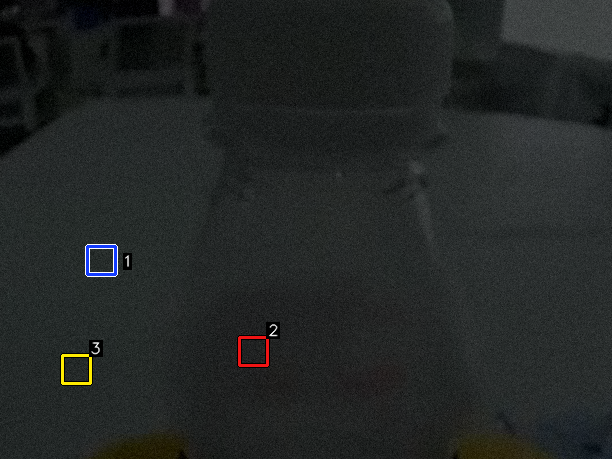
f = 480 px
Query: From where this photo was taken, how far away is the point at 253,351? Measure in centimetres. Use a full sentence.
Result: The camera is separated from the point at 253,351 by 7.1 cm.
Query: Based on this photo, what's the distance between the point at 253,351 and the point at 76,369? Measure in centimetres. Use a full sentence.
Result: The distance of the point at 253,351 from the point at 76,369 is about 20.6 cm.
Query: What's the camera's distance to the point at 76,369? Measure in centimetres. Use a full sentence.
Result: By my estimate, the point at 76,369 is 23.2 cm from the camera.
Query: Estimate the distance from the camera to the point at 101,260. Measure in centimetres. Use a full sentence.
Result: Along the camera's viewing axis, the point at 101,260 is 33.7 cm out.
